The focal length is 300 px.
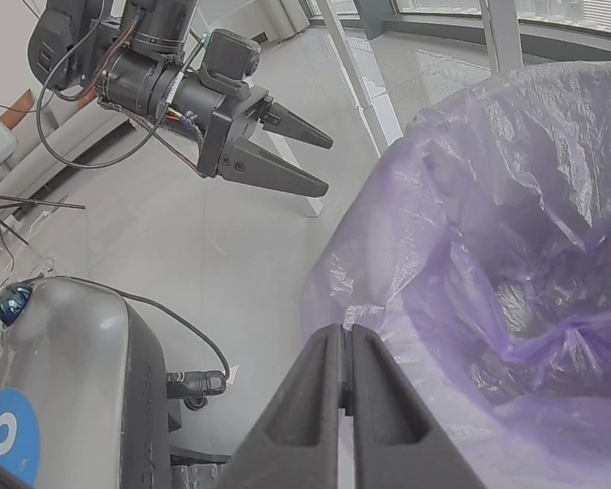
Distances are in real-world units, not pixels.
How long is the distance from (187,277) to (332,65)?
957 millimetres

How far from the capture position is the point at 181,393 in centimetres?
30.0

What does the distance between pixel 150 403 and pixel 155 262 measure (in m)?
0.56

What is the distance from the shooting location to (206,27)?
12.01 inches

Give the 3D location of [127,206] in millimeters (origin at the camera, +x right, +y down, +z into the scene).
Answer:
(-689, -119, 1094)

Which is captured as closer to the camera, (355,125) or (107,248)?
(355,125)

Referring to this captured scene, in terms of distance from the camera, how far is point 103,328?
0.740 feet

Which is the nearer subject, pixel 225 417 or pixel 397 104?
pixel 225 417

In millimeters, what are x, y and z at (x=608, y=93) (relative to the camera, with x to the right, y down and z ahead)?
(169, -74, 104)

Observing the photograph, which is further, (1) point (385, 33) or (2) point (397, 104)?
(1) point (385, 33)

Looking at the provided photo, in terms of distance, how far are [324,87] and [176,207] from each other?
2.020ft

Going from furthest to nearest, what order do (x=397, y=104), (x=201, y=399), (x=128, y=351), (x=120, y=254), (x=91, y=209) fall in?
1. (x=91, y=209)
2. (x=120, y=254)
3. (x=397, y=104)
4. (x=201, y=399)
5. (x=128, y=351)

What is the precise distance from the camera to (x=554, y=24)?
17.15 inches

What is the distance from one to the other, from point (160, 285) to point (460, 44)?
3.421 ft

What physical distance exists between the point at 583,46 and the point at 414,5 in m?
0.79

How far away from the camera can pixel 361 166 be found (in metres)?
0.56

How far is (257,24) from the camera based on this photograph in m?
2.16

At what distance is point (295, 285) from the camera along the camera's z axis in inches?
18.17

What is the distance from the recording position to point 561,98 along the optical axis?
4.73 inches

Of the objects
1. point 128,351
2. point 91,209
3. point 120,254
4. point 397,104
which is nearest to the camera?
point 128,351

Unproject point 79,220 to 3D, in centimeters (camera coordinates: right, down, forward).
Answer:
(-111.3, -6.5, 133.0)

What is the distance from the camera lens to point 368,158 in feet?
1.85

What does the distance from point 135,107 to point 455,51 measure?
2.870 ft
